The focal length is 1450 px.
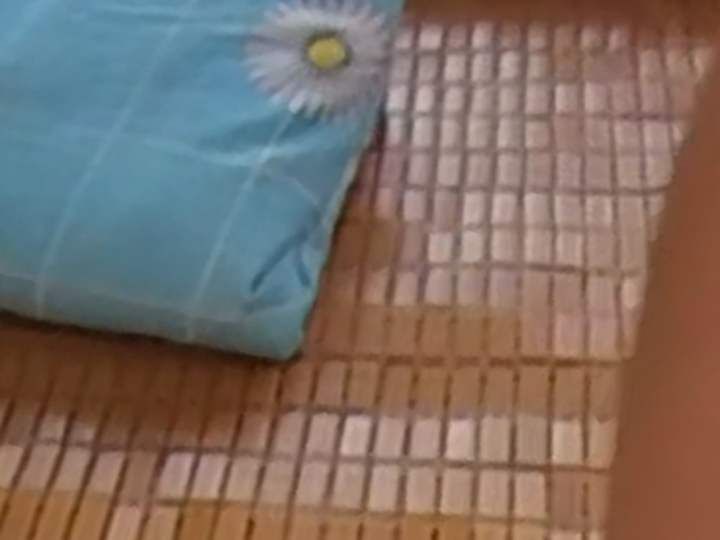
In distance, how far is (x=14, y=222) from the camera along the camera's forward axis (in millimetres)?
680

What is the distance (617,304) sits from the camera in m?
0.724

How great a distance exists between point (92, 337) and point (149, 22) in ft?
0.532

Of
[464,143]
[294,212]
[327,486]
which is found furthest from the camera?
[464,143]

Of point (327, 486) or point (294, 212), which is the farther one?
point (294, 212)

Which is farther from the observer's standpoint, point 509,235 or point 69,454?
point 509,235

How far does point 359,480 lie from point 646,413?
0.991ft

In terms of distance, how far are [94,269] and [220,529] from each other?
0.140 m

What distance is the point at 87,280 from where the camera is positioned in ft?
2.216

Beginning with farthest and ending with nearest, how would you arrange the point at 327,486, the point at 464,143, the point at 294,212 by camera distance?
the point at 464,143 > the point at 294,212 > the point at 327,486

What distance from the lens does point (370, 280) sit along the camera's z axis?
2.413 feet

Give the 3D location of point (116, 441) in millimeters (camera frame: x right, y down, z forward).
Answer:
(-113, 79, 665)

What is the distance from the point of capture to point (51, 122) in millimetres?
704

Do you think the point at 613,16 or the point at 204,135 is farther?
the point at 613,16

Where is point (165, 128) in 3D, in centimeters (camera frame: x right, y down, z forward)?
(-9.5, -6.9, 70.7)

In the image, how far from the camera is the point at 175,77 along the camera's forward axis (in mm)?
720

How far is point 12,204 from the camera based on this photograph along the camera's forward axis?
0.682m

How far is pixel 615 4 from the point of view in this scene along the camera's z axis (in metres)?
0.896

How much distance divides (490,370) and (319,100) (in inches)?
6.34

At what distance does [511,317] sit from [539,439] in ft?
0.243

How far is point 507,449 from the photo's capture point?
0.660 m

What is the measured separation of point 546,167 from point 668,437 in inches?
18.03

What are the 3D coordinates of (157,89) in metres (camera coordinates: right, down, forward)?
(-0.100, -0.089, 0.718)
